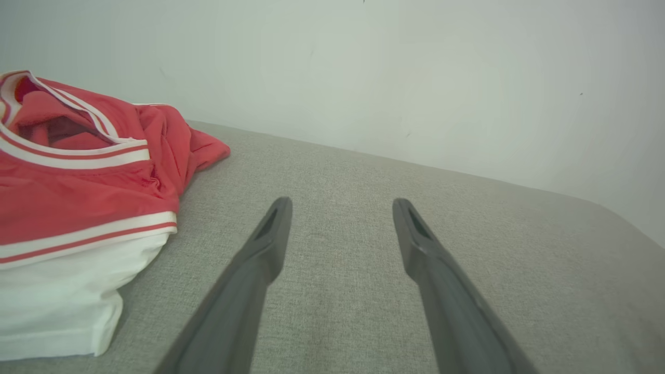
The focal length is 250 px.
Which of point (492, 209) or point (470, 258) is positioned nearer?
point (470, 258)

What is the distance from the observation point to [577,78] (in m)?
0.574

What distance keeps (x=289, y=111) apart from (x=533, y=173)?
709 millimetres

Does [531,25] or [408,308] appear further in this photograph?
[531,25]

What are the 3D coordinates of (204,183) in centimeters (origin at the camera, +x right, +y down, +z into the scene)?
(-14.8, -1.7, 28.6)

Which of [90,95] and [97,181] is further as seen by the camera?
[90,95]

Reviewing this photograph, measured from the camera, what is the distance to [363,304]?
204 mm

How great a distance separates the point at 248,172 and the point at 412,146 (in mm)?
480

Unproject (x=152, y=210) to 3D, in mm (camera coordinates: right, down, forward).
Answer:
(-146, 10, 199)

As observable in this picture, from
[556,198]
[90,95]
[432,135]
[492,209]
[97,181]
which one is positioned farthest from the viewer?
[432,135]

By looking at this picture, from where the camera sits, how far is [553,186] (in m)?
0.733

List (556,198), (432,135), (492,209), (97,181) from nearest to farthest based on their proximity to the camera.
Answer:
(97,181) → (492,209) → (556,198) → (432,135)

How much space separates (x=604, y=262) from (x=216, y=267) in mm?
480

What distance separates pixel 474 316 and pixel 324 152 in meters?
0.389

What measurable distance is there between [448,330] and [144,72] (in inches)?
29.67

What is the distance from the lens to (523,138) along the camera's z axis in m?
0.654

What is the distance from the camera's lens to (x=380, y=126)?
63.5cm

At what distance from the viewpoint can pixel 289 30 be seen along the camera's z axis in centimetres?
52.2

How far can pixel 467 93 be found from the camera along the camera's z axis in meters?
0.594

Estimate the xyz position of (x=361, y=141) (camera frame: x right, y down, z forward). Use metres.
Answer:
(0.072, -0.146, 0.655)

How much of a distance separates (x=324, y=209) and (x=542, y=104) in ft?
2.186

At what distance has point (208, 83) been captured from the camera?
57.5 cm

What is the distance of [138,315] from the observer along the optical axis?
16.6 cm
